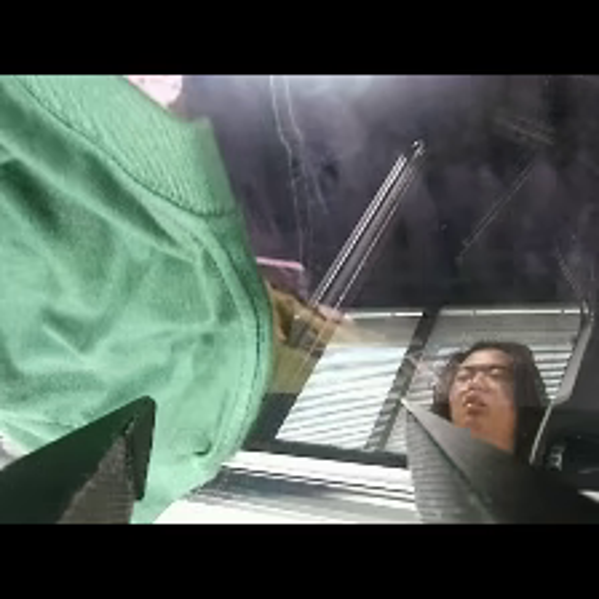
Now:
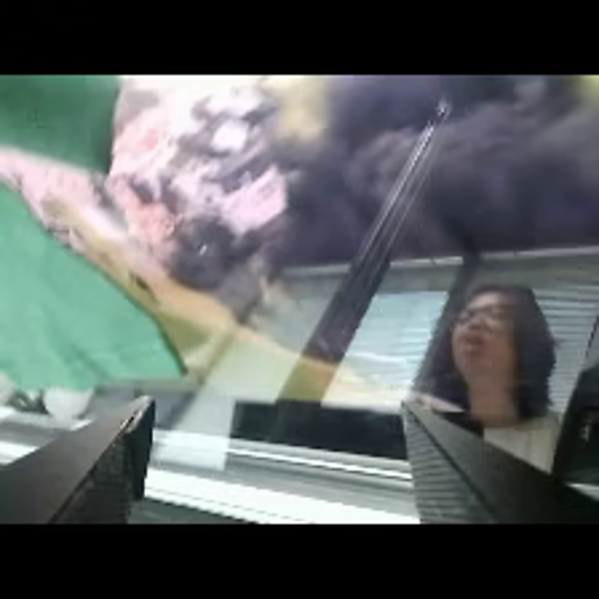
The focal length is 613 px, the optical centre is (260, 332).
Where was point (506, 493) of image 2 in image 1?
on the gripper
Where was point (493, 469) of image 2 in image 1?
on the gripper
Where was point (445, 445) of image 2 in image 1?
on the gripper
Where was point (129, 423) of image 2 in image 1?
on the gripper
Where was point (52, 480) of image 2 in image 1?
on the gripper
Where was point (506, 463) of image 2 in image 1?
on the gripper
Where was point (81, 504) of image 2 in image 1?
on the gripper
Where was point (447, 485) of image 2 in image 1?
on the gripper
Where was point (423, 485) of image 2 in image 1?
on the gripper
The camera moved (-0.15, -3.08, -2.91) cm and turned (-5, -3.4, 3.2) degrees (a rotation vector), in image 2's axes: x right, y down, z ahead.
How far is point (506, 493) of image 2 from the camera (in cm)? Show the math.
Match in image 1: it moves with the camera, so can't triangulate
Depth ≈ 11.0 cm
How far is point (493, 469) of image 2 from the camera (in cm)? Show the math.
Match in image 1: it moves with the camera, so can't triangulate
Depth ≈ 12.0 cm
